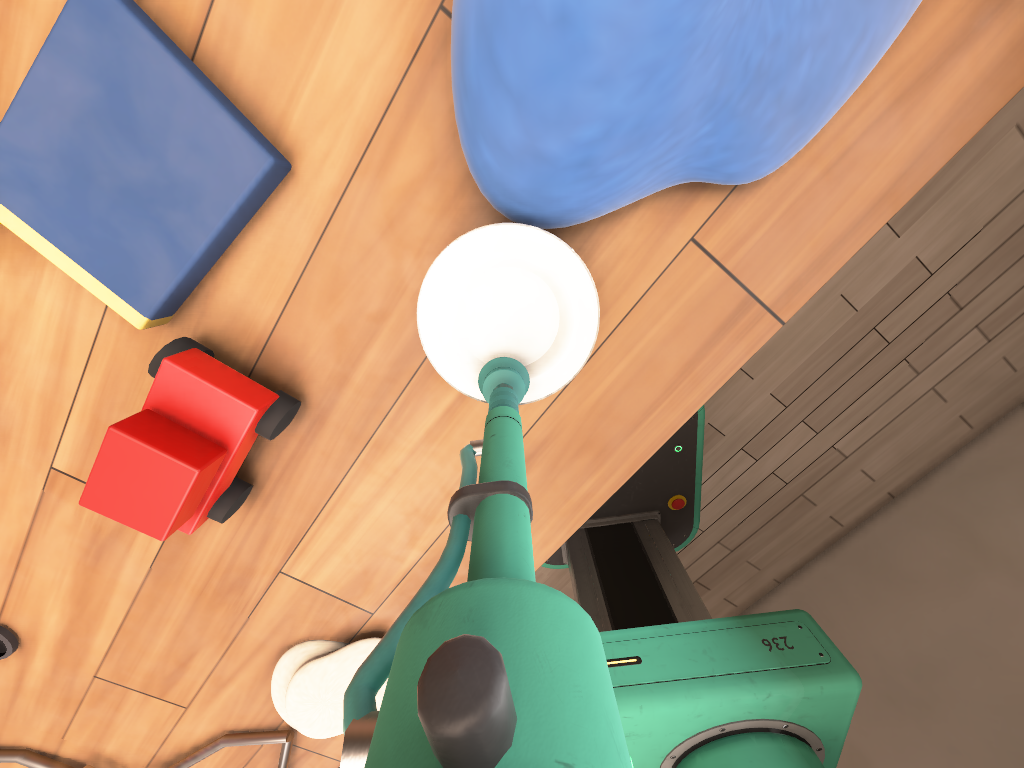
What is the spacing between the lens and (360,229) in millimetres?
241

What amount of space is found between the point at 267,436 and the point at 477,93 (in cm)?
25.1

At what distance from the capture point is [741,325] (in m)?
0.27

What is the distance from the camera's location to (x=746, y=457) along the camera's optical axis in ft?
4.00

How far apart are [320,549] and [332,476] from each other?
0.276ft

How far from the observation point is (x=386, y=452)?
30.3 centimetres

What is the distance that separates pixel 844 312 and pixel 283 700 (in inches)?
57.82

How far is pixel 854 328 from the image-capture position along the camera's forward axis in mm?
1064

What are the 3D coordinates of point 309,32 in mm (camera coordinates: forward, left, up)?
(204, 113, 197)

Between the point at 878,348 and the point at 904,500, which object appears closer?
the point at 878,348

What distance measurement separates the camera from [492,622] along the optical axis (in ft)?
0.21

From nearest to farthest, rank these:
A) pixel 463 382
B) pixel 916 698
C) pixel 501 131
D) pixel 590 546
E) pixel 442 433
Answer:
pixel 501 131 < pixel 463 382 < pixel 442 433 < pixel 590 546 < pixel 916 698

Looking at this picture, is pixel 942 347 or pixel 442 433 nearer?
pixel 442 433

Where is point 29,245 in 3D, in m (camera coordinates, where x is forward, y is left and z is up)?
(0.241, 0.319, 0.092)

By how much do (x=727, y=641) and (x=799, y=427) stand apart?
1066mm

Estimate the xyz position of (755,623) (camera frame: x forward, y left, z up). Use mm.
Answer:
(401, -267, -263)

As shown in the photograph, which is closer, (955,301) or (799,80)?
(799,80)

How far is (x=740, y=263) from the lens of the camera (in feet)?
0.83

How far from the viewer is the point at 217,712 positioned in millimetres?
425

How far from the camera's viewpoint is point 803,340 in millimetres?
1074

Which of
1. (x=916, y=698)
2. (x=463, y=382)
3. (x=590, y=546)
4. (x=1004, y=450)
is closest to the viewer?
(x=463, y=382)

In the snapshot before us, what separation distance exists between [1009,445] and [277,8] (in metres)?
1.95

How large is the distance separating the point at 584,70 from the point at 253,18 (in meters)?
0.19
